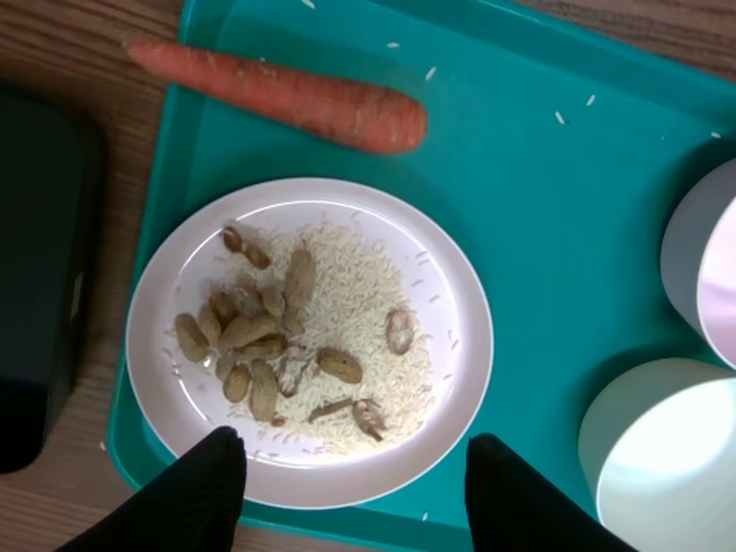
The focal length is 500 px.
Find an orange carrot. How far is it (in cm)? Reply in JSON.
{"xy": [364, 115], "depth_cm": 21.3}
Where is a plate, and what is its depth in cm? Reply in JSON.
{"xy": [282, 206], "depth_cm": 24.3}
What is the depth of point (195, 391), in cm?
27.1
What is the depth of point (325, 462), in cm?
29.0
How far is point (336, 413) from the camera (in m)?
0.27
